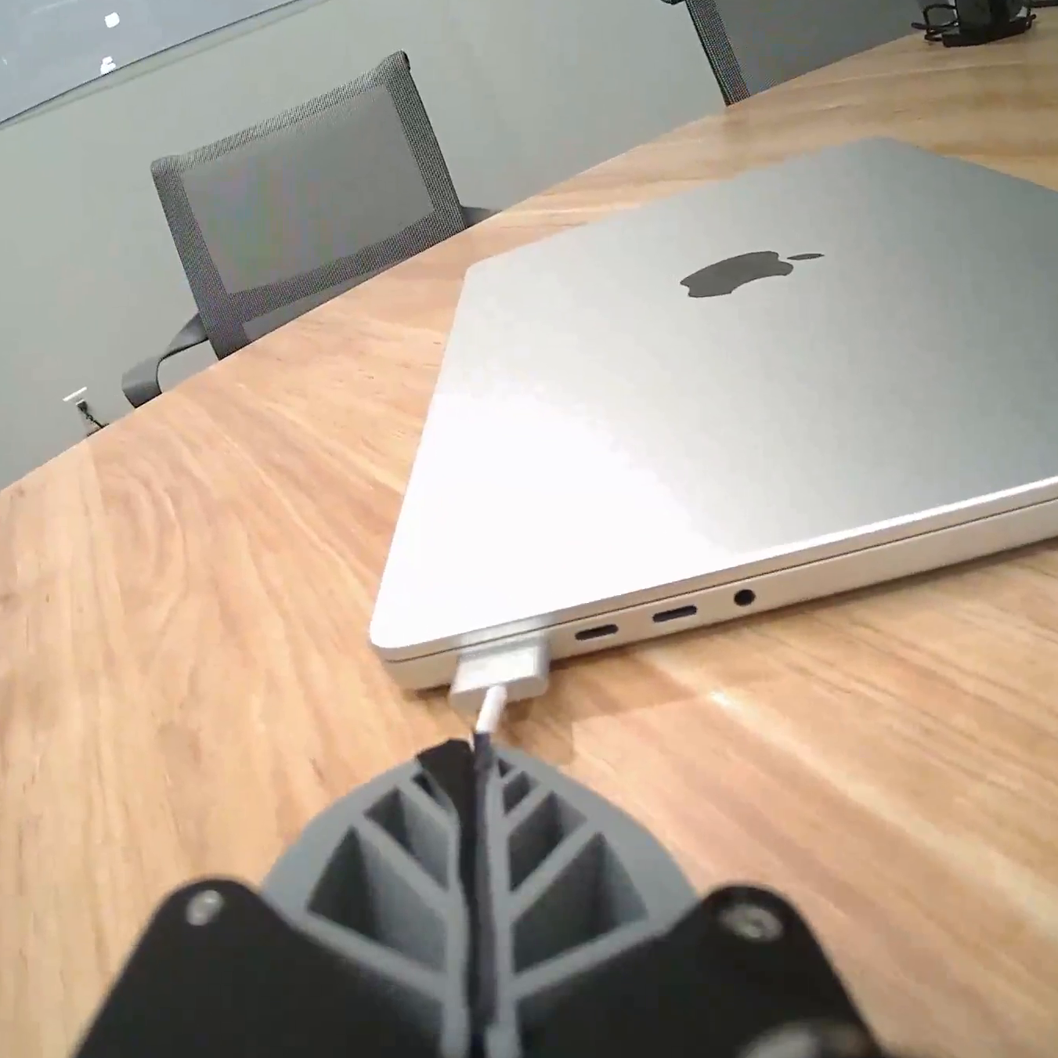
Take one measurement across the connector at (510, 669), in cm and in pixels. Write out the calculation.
True size ≈ 2.0 cm
Opposite edges: (449, 690), (549, 657)
Size in pixels = √((549 − 449)² + (690 − 657)²) = 105 px
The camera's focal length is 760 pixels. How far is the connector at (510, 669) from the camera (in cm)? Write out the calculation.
Depth = focal length × true size ÷ size in pixels = 760 × 2.0 ÷ 105 = 14.5 cm
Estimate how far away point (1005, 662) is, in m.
0.116
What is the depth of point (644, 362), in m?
0.220
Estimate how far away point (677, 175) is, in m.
0.506
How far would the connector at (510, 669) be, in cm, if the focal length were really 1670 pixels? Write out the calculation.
Depth = focal length × true size ÷ size in pixels = 1670 × 2.0 ÷ 105 = 31.8 cm
